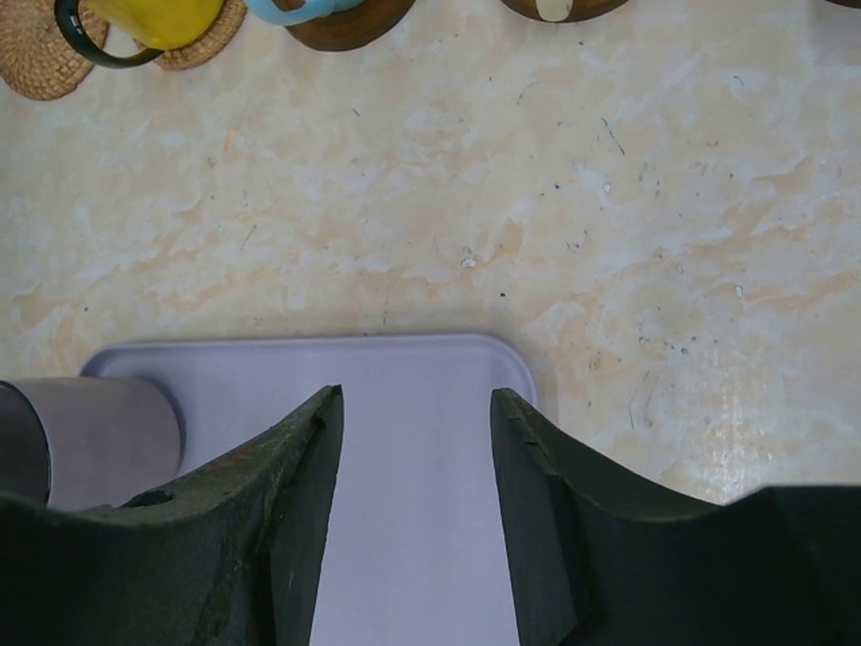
How far ahead of the fingertips is the woven coaster @ (41,66), measured along the gripper's pointing direction? Measure in inches. Answer in JSON. -> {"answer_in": 13}
left or right for the woven coaster @ (41,66)
Answer in JSON. -> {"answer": "left"}
